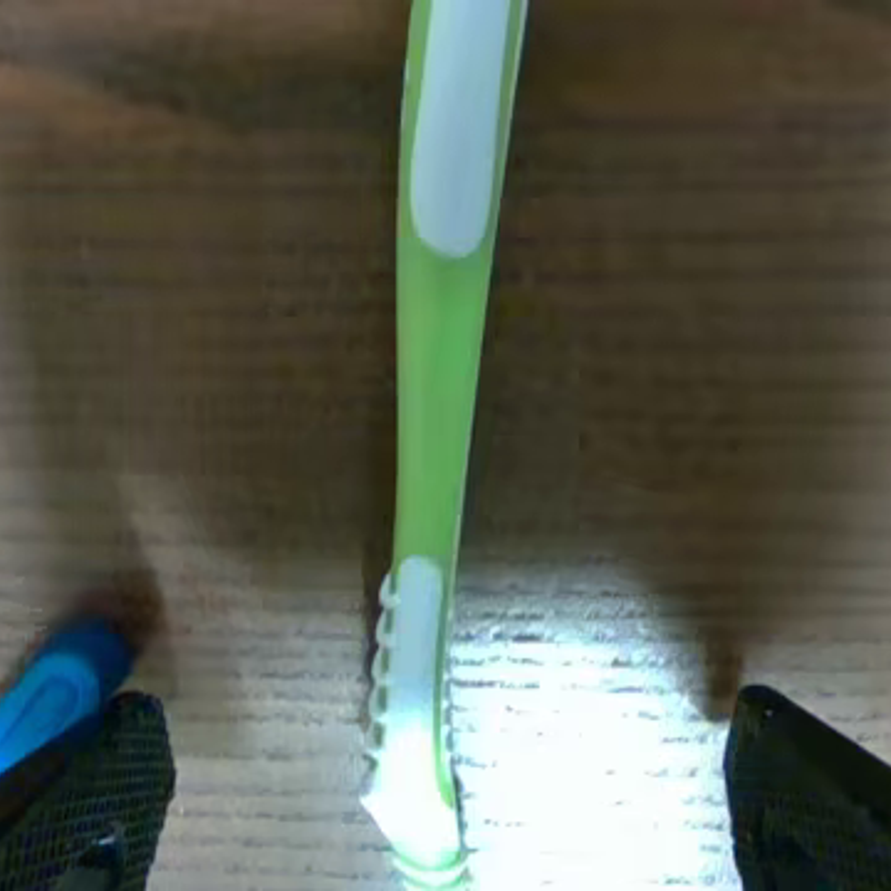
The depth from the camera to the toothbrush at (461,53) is 7.5 cm.
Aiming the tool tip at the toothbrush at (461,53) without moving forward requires 0.4 cm to the right and 7.2 cm up.
